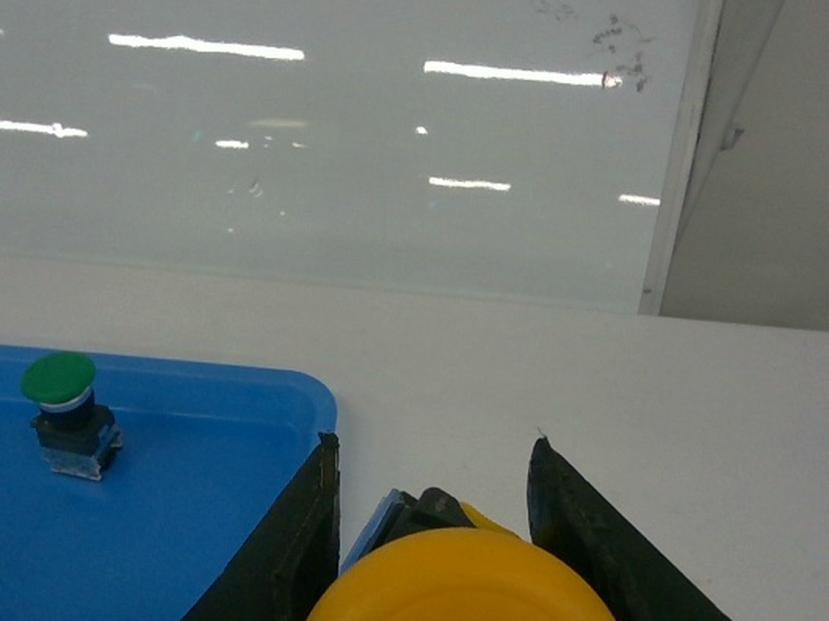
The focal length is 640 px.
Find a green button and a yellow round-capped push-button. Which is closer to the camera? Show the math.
Green button: at (57, 378), depth ~ 33.9 cm
Yellow round-capped push-button: at (447, 606), depth ~ 6.5 cm
Compare the depths: 6.5 < 33.9
Answer: yellow round-capped push-button
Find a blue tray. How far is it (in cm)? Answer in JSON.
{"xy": [11, 571], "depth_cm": 33.2}
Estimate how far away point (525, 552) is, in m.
0.07
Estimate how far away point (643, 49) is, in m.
0.52
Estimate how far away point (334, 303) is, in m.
0.54
